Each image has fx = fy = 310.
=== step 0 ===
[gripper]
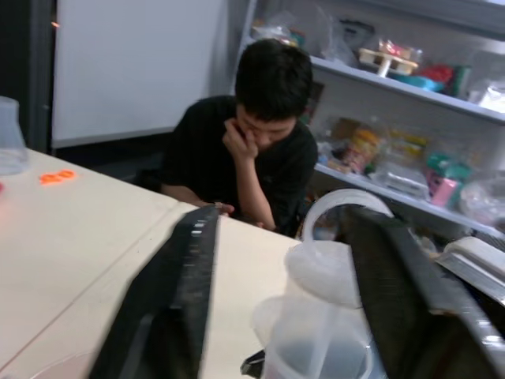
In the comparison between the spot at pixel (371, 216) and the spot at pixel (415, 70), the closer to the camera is the spot at pixel (371, 216).
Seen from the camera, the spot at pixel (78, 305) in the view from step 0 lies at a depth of 35.9 centimetres.
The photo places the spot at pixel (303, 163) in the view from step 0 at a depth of 89.5 centimetres.
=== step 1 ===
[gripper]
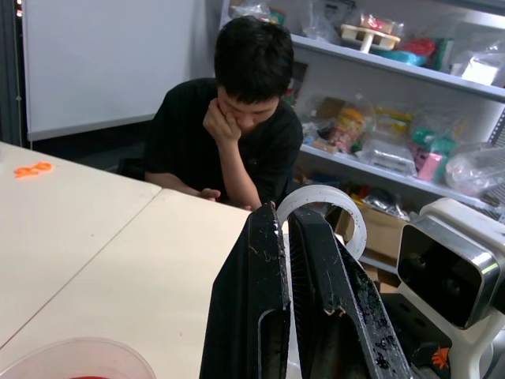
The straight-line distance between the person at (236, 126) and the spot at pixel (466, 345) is 70.6 centimetres.
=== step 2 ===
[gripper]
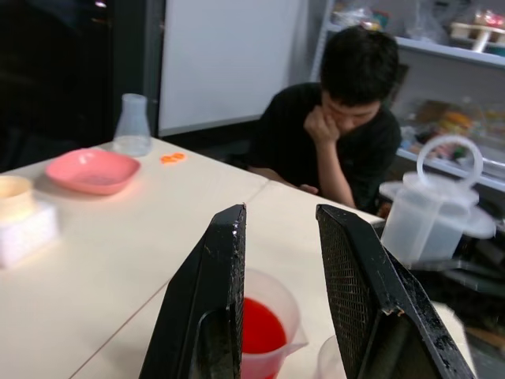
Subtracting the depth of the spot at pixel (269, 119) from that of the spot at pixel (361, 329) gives -94.2 centimetres.
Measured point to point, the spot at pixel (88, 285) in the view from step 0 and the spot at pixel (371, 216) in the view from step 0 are 40.0 centimetres apart.
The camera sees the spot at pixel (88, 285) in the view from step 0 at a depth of 39.0 centimetres.
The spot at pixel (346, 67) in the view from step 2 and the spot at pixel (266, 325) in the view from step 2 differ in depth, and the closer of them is the spot at pixel (266, 325) in the view from step 2.
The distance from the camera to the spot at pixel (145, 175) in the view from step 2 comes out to 65.3 centimetres.
